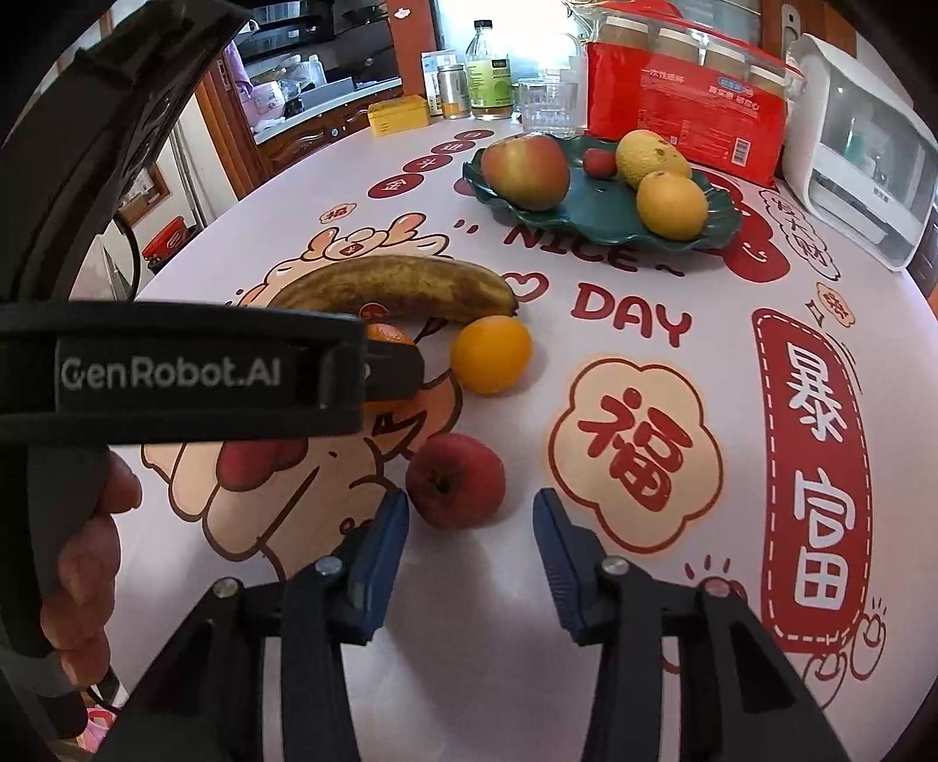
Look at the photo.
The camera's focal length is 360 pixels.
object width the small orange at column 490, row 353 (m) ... 0.04
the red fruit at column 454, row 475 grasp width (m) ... 0.03
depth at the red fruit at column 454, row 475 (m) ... 0.11
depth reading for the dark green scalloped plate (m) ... 0.24
